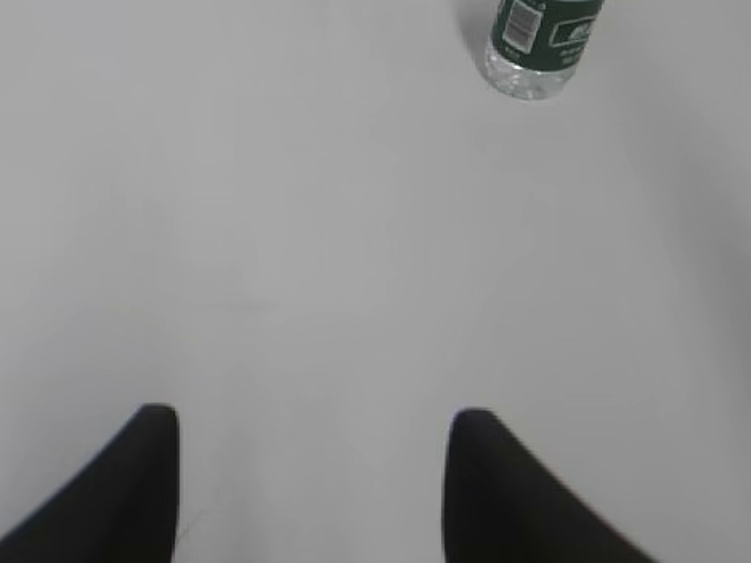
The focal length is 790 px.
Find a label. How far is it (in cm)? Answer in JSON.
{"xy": [539, 32], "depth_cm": 46.9}
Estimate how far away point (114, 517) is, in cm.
8.5
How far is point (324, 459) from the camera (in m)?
0.354
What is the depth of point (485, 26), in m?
0.562
